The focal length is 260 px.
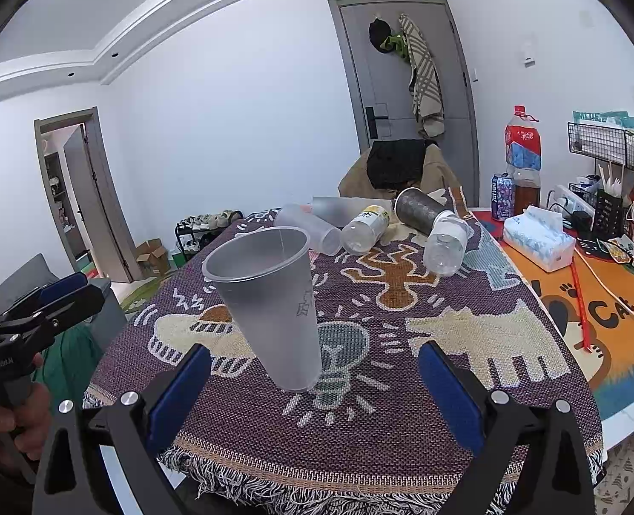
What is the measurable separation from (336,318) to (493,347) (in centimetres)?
20.3

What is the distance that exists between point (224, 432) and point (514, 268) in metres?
0.46

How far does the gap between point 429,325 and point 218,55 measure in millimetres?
2321

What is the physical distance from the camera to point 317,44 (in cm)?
143.4

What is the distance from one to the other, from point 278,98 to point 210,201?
1061 millimetres

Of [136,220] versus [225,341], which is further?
[136,220]

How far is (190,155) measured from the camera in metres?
1.98

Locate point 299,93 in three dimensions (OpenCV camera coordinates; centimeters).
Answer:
(-11.9, -119.7, 164.1)

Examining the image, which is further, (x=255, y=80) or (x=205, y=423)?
(x=255, y=80)

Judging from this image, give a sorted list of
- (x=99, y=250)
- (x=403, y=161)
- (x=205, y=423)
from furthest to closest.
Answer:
1. (x=99, y=250)
2. (x=403, y=161)
3. (x=205, y=423)

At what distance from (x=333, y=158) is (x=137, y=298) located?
2254 mm

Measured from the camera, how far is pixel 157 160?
2.04 meters

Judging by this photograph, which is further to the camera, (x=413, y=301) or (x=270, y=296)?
(x=413, y=301)

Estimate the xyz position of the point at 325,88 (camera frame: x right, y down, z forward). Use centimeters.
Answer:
(6.2, -121.6, 159.6)

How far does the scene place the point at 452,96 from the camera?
1.43 metres

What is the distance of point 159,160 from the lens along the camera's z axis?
2030mm

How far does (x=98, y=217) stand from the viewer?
2.23m

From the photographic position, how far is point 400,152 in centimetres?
105.2

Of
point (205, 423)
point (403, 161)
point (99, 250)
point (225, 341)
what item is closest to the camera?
point (205, 423)

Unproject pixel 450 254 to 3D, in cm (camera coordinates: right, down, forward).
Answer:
(20.0, -0.6, 35.8)

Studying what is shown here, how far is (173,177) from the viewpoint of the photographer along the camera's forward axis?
209.8cm

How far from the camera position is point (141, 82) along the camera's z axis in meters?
1.67

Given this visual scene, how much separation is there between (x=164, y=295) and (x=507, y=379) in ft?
1.79
